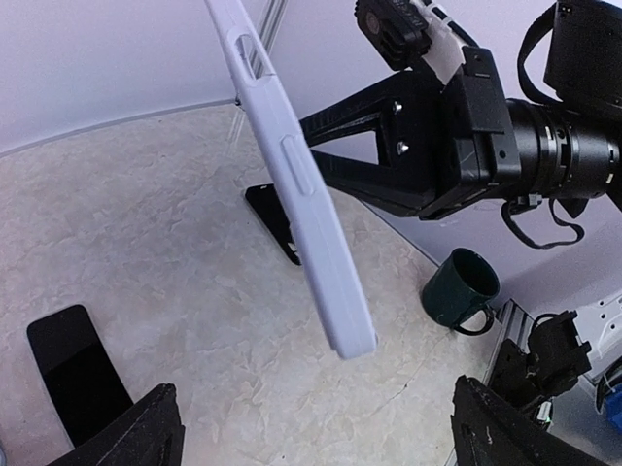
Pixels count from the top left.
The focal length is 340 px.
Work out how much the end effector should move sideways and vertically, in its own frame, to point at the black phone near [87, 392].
Left: 19.6 centimeters, then down: 14.0 centimeters
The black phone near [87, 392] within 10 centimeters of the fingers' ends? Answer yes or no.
No
